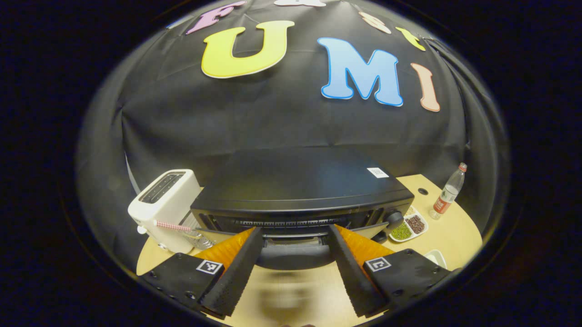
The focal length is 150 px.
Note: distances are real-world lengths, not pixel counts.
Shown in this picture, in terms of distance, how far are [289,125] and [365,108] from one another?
0.274 meters

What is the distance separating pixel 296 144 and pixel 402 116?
45.9cm

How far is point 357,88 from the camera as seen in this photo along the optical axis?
0.389 m

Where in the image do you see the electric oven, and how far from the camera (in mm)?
(303, 192), 196 mm

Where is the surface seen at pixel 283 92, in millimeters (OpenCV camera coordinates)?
(-23, -254, 391)

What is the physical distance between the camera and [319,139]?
0.464m

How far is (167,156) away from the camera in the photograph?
452 mm

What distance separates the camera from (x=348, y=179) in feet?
0.740

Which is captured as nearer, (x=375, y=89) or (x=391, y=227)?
(x=391, y=227)

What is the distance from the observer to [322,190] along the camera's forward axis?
199mm

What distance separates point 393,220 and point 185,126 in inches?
25.41

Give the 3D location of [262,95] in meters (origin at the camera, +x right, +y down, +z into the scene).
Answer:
(-0.086, -0.245, 0.389)

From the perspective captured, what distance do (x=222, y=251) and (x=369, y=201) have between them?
18.3 centimetres

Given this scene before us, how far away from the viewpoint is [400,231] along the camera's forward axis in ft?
0.903

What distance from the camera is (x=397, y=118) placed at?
0.432 meters

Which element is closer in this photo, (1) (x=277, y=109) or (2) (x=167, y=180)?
(2) (x=167, y=180)

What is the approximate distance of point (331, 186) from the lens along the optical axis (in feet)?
0.677

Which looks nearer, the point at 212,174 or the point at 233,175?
the point at 233,175
